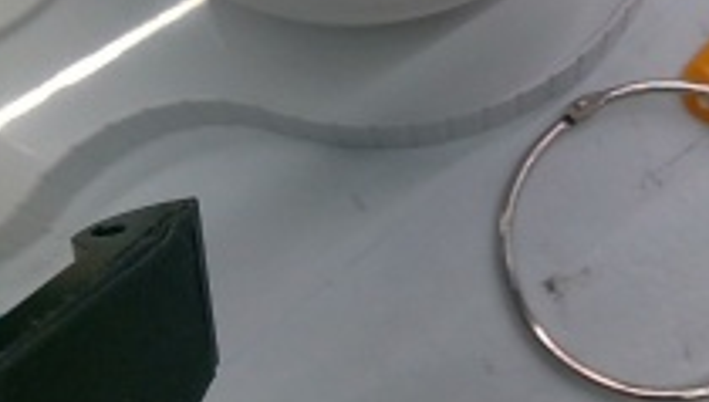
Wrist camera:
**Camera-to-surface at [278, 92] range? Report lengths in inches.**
8.1 in

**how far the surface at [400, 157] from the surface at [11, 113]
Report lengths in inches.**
4.1 in

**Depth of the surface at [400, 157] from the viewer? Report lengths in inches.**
8.2 in

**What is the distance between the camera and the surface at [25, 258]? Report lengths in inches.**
8.6 in

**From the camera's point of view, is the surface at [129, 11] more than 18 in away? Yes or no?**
no

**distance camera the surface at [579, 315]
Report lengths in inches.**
7.4 in

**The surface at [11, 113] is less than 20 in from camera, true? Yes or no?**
yes

